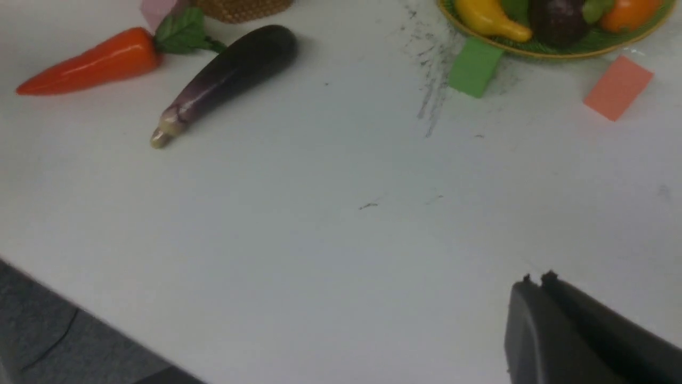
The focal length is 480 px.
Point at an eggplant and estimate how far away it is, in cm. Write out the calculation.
Location: (229, 74)
Opposite edges: (158, 120), (293, 34)
Size in the image = √((293 − 158)² + (120 − 34)²) = 160 px
Physical size ≈ 16.0 cm
Distance from the camera = focal length × physical size ÷ size in the image = 480 × 16.0 ÷ 160 = 48.0 cm
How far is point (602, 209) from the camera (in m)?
0.424
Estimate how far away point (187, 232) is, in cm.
43.9
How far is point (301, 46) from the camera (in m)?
0.516
